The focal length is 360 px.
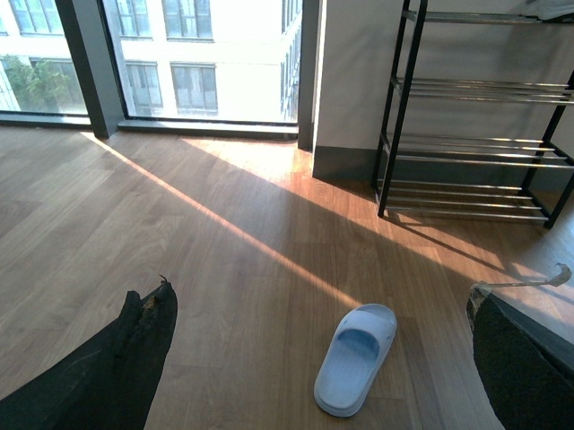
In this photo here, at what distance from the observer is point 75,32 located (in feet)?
4.38

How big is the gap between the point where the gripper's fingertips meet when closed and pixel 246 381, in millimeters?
578

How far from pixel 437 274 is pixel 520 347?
807 mm

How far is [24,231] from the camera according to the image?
962 mm

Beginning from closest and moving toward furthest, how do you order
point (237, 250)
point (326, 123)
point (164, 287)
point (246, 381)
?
point (164, 287) < point (246, 381) < point (237, 250) < point (326, 123)

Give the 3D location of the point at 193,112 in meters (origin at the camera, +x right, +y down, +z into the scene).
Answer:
(-0.433, -0.497, 1.647)

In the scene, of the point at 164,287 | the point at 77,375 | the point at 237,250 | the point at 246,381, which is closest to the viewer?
the point at 77,375

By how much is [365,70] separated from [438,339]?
2.612ft

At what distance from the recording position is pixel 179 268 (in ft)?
2.76

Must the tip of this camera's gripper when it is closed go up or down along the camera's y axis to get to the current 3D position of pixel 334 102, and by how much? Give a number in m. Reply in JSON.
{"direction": "up", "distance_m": 0.399}

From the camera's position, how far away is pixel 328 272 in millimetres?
827

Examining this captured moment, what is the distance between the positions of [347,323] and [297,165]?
77.7 centimetres

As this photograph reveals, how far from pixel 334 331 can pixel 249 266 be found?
0.26 meters

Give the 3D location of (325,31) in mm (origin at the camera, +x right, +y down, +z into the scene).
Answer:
(112, -552, 1041)

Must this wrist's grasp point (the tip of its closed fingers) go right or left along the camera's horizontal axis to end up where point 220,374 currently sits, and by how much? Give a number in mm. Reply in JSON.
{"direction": "left", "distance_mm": 126}

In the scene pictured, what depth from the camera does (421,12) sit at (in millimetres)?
750

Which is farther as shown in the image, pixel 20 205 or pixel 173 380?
pixel 20 205

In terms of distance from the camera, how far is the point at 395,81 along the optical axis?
1.05 m

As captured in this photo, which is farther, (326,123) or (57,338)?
(326,123)

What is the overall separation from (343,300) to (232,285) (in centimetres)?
24.5

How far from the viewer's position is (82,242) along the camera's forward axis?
92.4cm

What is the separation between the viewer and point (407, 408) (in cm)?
57.5

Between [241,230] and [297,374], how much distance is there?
440 millimetres

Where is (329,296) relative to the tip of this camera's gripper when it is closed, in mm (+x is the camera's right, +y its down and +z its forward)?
(82, 144, 665)

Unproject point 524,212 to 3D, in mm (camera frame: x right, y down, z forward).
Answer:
(712, -21, 1063)

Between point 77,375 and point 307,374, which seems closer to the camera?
point 77,375

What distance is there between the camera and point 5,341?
671 mm
